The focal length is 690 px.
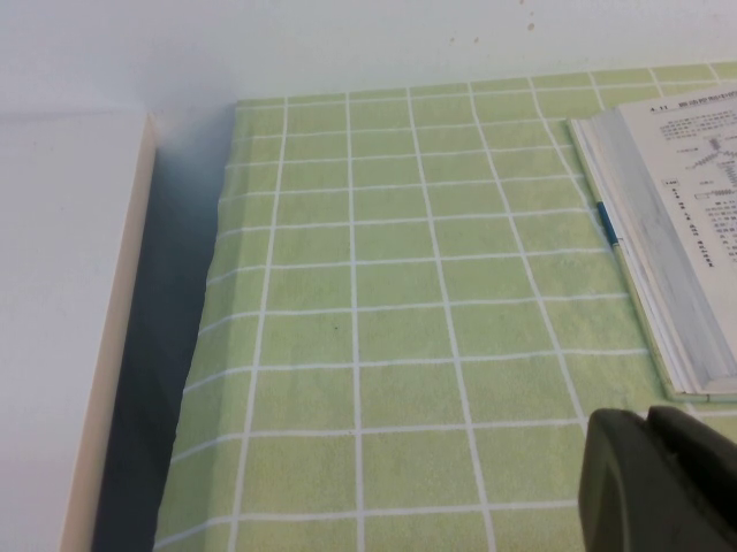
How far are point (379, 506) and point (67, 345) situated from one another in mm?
182

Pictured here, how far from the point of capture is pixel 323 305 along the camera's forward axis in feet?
1.186

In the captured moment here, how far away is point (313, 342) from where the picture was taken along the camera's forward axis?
0.342 meters

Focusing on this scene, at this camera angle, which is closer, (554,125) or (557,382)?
(557,382)

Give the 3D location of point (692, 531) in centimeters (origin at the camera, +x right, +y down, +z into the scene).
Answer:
(3.5, 2.7, 7.5)

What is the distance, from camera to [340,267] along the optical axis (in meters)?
0.384

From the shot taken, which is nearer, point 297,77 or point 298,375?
point 298,375

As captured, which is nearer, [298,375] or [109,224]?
[298,375]

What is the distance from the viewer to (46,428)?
12.25 inches

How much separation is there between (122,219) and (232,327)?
13.0 cm

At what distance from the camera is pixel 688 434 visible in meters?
0.099

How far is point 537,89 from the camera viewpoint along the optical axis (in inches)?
21.22

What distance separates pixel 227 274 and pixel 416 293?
0.106 m

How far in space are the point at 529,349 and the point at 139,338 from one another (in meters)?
0.457

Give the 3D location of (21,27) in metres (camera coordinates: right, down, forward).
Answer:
(-0.237, -0.179, 0.485)

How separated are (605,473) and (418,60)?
0.479 metres

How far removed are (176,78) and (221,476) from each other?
0.343m

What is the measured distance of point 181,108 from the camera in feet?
1.773

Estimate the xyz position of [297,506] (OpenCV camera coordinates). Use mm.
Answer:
(-26, 87, 274)

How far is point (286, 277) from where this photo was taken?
1.246 feet

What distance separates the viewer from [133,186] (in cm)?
46.1
